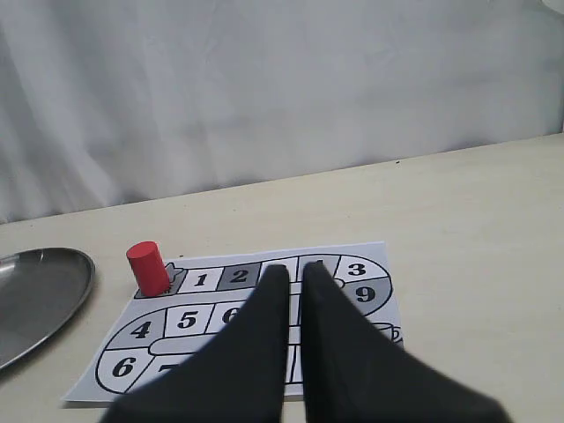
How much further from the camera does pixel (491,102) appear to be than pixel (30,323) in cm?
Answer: ~19.4 centimeters
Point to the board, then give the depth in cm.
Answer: (202,284), 50.6 centimeters
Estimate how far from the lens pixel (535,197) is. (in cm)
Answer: ~54.9 centimeters
